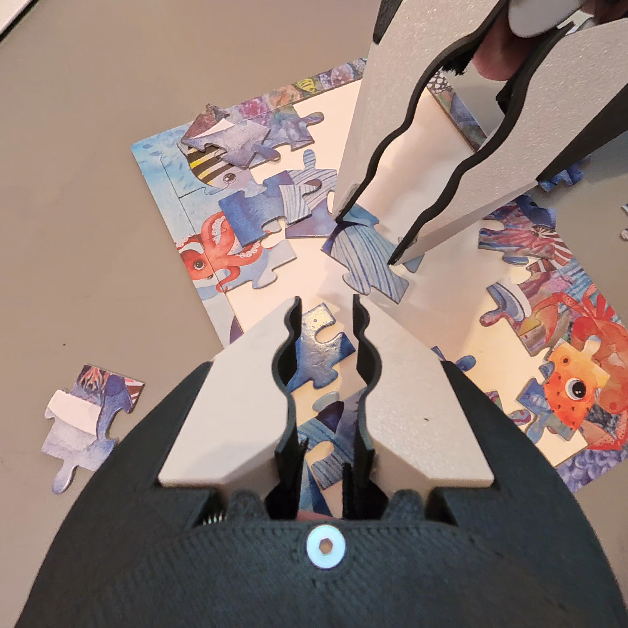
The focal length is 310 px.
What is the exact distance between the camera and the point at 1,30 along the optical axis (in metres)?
0.231

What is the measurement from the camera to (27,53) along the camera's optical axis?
0.753ft

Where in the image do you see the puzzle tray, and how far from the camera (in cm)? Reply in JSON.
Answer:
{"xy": [431, 322], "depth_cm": 17.8}

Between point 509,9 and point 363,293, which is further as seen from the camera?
point 363,293

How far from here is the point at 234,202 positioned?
196 mm

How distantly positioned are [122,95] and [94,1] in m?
0.086

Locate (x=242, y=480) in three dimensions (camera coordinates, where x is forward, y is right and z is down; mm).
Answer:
(63, -15, 35)

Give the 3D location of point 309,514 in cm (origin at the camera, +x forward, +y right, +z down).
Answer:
(15.0, -0.2, 10.1)

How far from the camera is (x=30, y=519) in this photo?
15.2cm

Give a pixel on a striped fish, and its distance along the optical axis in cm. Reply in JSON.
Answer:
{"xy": [207, 162], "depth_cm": 20.7}

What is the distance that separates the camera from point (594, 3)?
10.3cm

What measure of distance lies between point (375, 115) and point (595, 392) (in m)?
0.186

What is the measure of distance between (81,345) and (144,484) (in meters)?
0.148

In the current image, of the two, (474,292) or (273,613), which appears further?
(474,292)

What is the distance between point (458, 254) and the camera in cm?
19.0

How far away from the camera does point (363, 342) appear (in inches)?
4.00

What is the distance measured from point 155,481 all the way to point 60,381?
149 mm

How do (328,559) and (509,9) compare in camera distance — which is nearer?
(328,559)

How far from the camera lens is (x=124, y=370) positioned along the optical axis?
6.76 inches
